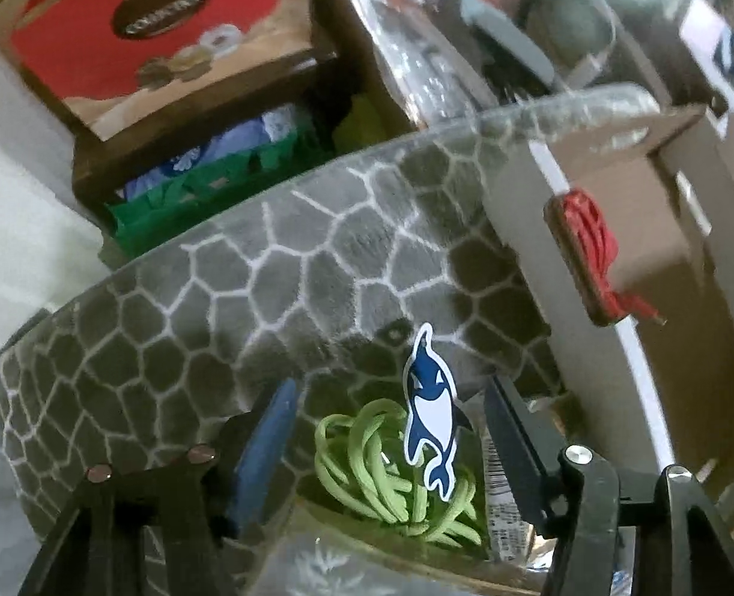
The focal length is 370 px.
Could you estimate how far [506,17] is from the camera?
1.355ft

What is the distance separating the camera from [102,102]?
325 millimetres

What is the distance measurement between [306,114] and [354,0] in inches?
9.33

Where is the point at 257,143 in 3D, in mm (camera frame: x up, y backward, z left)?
(241, -530, 173)

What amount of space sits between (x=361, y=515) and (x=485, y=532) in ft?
0.179

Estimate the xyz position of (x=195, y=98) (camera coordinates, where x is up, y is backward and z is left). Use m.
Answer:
(0.260, -0.402, 0.230)

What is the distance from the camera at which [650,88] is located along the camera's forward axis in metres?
0.320

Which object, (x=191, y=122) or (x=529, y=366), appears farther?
(x=191, y=122)

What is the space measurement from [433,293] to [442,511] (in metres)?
0.101

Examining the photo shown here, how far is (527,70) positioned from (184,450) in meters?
0.563

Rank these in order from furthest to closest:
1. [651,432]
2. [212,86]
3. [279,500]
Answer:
[212,86], [279,500], [651,432]

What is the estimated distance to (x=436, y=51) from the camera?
404 mm

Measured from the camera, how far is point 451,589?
0.082 metres

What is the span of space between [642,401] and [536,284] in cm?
7.7

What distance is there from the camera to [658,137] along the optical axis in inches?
6.83

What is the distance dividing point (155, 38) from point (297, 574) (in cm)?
46.9

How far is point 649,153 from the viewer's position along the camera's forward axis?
7.81 inches

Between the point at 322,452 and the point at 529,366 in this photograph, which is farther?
the point at 529,366

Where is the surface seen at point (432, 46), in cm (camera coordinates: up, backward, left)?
(33.2, -40.5, -8.2)

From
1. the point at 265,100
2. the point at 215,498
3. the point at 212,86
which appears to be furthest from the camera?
the point at 265,100

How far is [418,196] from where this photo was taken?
0.186m

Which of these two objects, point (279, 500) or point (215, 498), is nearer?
point (215, 498)

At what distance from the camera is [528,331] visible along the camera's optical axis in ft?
0.581
